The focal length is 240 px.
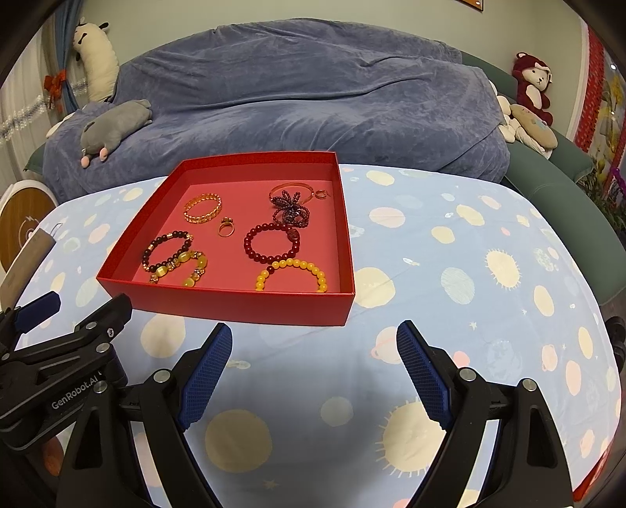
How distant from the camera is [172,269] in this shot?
0.772ft

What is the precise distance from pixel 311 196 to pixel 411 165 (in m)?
0.65

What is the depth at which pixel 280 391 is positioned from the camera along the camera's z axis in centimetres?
16.5

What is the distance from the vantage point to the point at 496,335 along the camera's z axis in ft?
0.62

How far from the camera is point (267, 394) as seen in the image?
163 millimetres

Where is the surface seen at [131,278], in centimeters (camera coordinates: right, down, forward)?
(-21.0, 1.8, 22.1)

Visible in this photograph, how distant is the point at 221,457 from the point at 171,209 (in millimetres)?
317

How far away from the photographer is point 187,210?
305mm

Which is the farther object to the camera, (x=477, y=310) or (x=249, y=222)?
(x=249, y=222)

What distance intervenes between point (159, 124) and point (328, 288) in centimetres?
120.8

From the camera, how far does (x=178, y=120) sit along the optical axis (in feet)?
2.82

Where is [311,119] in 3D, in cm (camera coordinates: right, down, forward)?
(-0.9, -49.5, 73.2)

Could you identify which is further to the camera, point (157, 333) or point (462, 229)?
point (462, 229)

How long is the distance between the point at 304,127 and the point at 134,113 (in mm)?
877

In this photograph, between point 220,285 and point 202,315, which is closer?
point 202,315

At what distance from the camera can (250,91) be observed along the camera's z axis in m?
0.91

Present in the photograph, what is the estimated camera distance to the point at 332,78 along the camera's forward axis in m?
0.89

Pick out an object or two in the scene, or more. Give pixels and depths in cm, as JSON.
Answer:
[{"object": "red open box", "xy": [243, 308], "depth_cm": 18.1}]
